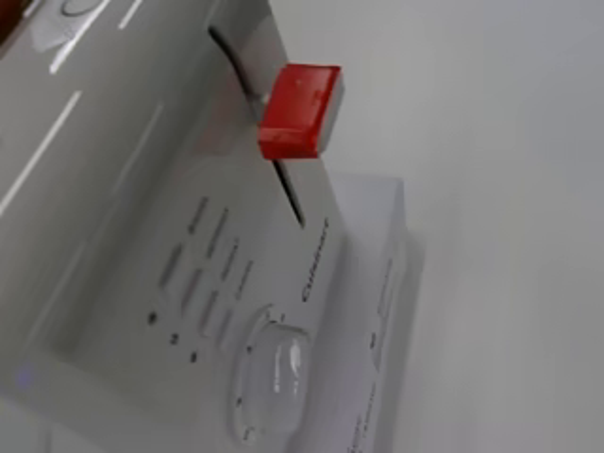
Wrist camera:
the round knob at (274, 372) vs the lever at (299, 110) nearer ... the lever
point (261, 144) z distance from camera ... 176 millimetres
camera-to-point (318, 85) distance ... 181 millimetres
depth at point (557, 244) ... 349 millimetres
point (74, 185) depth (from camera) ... 129 millimetres
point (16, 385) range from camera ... 115 millimetres
